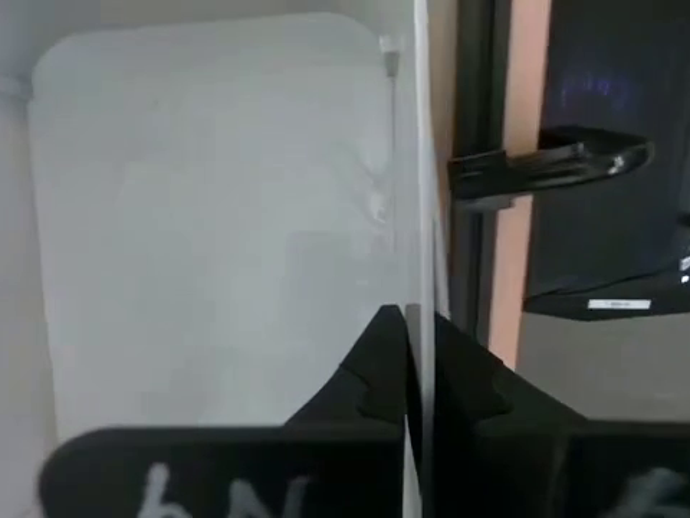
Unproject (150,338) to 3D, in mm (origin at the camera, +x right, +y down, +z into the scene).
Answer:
(-85, 35, 203)

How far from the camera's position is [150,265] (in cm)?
20.0

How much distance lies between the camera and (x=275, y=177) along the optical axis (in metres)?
0.191

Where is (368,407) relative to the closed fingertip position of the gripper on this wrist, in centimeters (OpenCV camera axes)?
(-1.0, 0.1, -4.6)

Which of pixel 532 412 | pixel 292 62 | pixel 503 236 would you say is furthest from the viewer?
pixel 503 236

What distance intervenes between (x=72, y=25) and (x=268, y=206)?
109mm

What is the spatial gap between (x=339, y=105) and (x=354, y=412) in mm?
152

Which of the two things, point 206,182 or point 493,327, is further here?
point 493,327

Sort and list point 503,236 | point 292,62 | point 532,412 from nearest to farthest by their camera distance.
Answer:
1. point 532,412
2. point 292,62
3. point 503,236

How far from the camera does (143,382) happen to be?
0.205 metres

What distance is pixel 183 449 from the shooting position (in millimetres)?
34

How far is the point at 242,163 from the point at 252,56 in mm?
43

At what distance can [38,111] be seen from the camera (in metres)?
0.197

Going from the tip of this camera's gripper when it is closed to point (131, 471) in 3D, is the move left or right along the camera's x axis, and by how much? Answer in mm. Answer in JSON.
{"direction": "left", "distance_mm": 28}

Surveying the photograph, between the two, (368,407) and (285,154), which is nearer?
(368,407)

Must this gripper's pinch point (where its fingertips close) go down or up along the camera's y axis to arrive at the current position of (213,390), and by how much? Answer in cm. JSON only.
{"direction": "down", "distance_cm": 3.8}

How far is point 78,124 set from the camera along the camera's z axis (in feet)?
0.645

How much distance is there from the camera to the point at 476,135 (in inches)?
8.10

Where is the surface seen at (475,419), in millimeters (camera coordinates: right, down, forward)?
(17, 21, 60)

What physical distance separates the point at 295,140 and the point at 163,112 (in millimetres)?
56

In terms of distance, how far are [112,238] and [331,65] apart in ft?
0.384

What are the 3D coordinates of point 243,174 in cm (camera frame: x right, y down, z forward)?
(-4.1, -3.4, 19.2)

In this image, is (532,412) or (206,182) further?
(206,182)

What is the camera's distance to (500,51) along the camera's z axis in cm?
19.3

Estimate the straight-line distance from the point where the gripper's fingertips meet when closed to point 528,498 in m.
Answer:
0.066

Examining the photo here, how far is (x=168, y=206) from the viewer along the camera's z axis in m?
0.196

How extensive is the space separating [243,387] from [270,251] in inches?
2.37
